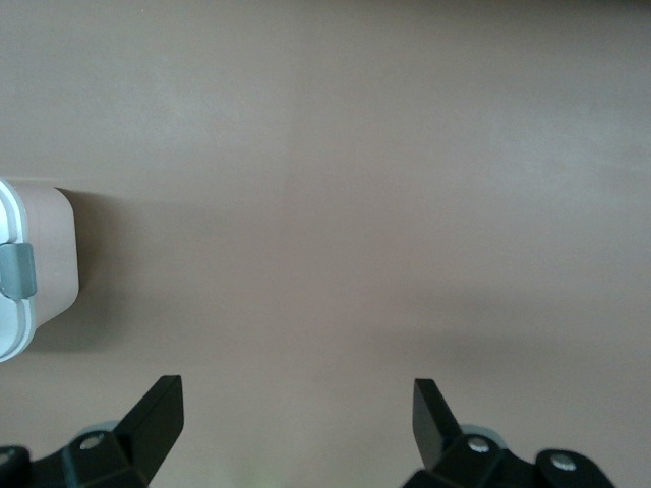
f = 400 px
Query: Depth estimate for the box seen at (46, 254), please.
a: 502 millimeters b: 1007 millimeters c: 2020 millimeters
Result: a
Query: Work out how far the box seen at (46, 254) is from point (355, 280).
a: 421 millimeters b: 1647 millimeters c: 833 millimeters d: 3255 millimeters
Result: a
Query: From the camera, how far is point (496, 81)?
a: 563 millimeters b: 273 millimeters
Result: a
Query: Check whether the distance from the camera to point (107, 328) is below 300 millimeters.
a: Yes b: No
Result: b
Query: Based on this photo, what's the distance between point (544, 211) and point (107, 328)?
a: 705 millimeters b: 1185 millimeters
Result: a
